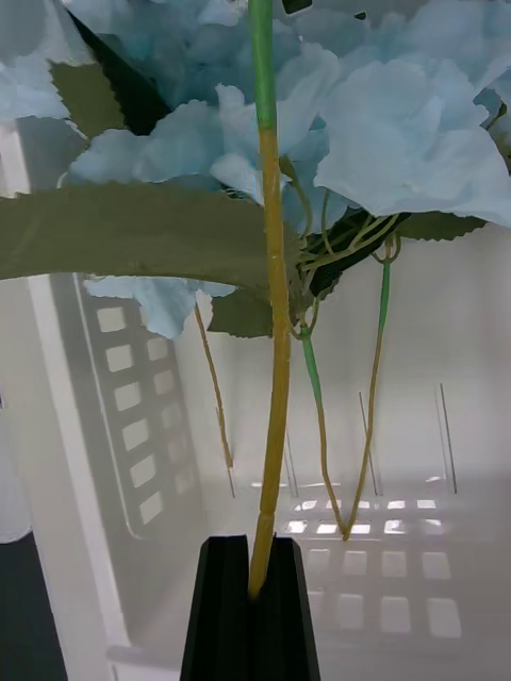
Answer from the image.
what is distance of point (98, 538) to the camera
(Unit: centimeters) ~23.9 cm
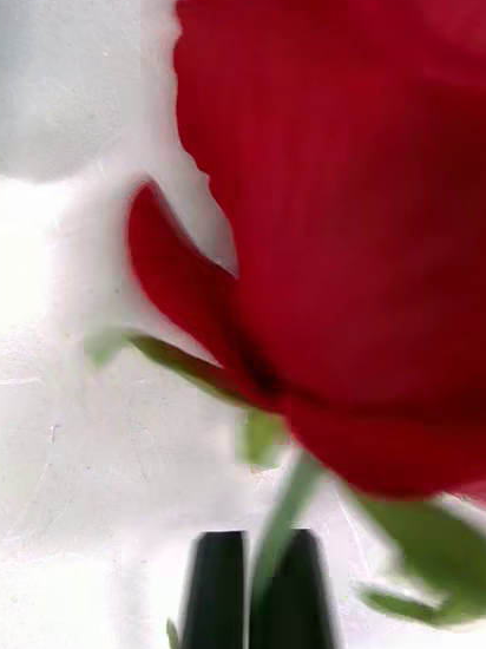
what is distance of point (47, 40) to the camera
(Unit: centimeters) ~8.3 cm
